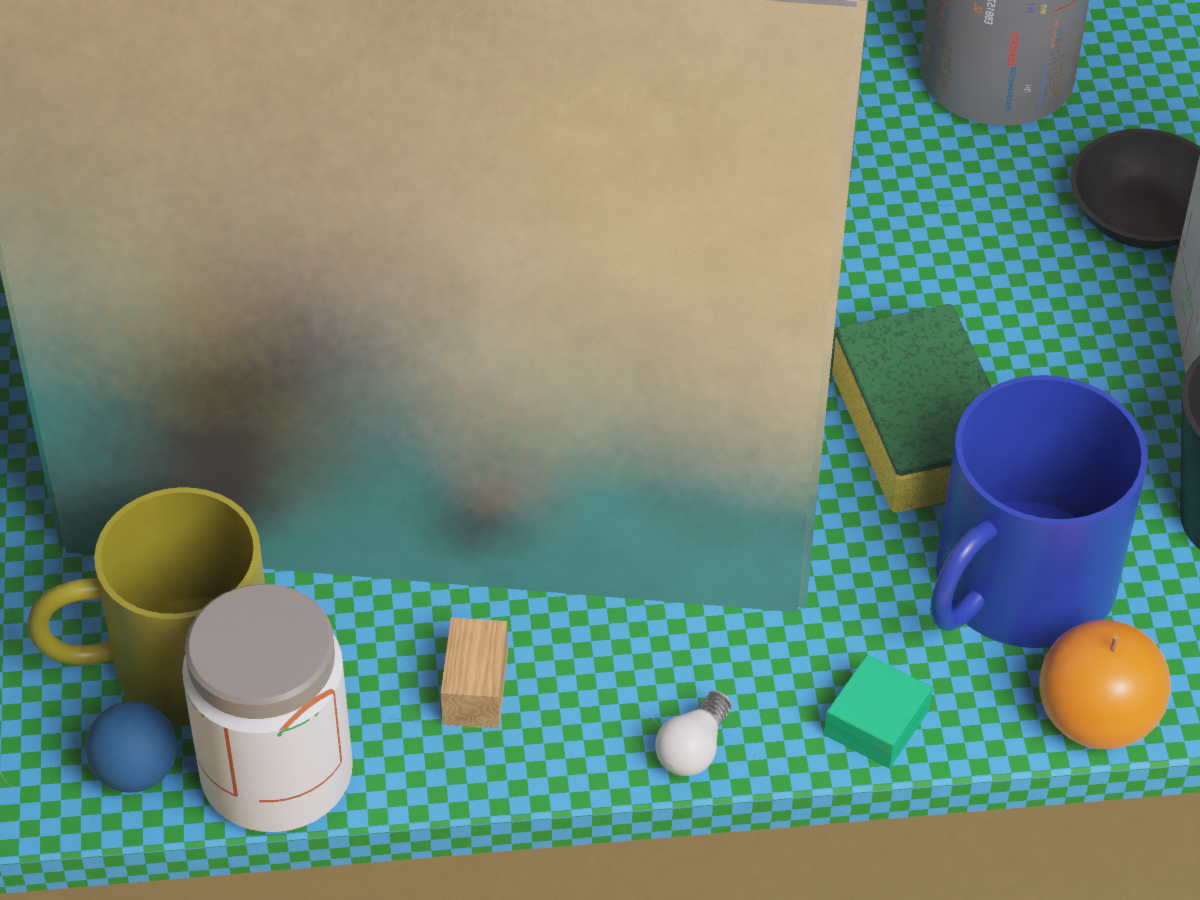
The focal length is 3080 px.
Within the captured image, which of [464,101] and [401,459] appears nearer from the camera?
[464,101]

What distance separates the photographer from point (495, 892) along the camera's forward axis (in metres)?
2.148

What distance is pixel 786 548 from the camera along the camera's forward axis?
58.58 inches

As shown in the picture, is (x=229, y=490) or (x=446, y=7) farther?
(x=229, y=490)

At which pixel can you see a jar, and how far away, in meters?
(267, 707), 1.364 meters

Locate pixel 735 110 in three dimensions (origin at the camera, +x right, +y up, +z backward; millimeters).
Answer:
(56, 139, -1262)

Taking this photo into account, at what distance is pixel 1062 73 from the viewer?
171.9cm

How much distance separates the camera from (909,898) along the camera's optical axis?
84.53 inches

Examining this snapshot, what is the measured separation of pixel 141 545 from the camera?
147.9 centimetres

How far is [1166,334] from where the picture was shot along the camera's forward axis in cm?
164.4

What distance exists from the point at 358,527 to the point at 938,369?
311 millimetres

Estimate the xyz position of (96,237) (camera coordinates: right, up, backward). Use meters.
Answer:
(-0.223, 0.094, -1.360)

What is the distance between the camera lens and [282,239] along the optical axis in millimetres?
1350

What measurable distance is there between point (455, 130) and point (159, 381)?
0.231 m

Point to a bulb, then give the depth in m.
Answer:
(692,736), 1.447 m

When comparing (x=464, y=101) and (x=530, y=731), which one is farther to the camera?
(x=530, y=731)

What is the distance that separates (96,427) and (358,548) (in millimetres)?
145

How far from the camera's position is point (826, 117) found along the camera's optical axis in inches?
49.61

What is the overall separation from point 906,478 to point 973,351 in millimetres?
87
